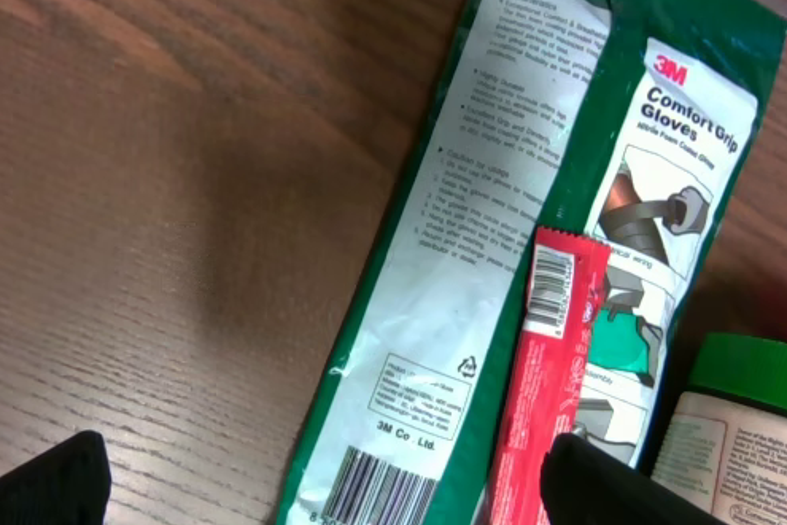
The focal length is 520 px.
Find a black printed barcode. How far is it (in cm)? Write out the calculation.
Position in the image: (379, 498)
Endpoints: (334, 482), (424, 518)
Size in pixels = √((424 - 334)² + (518 - 482)²) = 97 px
Physical size ≈ 3.6 cm
Distance from the camera = focal length · physical size / size in pixels = 520 · 3.6 / 97 = 19.3 cm
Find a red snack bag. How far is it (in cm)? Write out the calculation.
Position in the image: (569, 256)
Endpoints: (509, 392), (578, 405)
Size in pixels = √((578 - 509)² + (405 - 392)²) = 70 px
Physical size ≈ 2.7 cm
Distance from the camera = focal length · physical size / size in pixels = 520 · 2.7 / 70 = 20.1 cm
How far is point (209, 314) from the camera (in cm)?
19.5
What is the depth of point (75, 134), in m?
0.19
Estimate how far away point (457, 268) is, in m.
0.19
